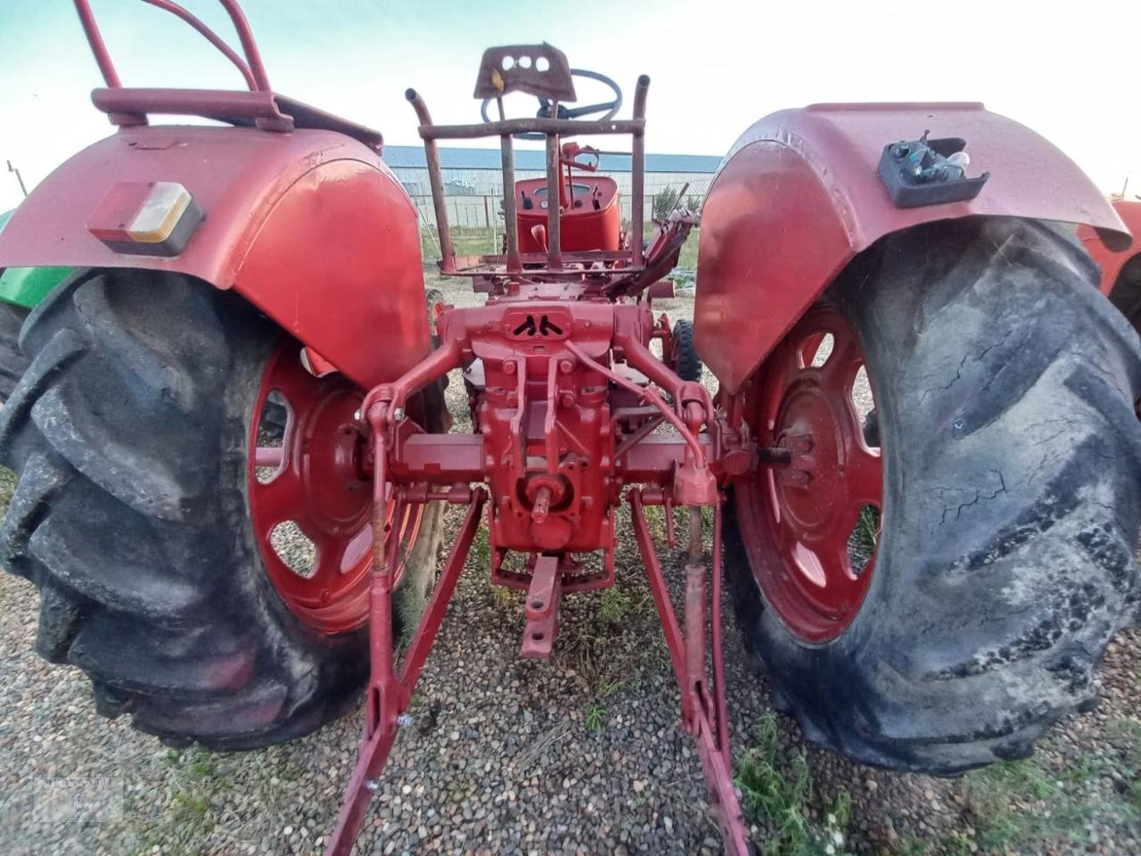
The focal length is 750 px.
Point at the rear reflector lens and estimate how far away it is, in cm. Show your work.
Location: (145, 218)
Opposite edges: (86, 220), (203, 216)
Apparent size = sqrt((203 - 86)^2 + (220 - 216)^2) = 117 px
True size: about 21.1 cm
Depth = focal length * true size / apparent size = 750 * 21.1 / 117 = 135.3 cm
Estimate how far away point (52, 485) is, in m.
1.390
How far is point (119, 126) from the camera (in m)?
1.608
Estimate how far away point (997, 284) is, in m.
1.309
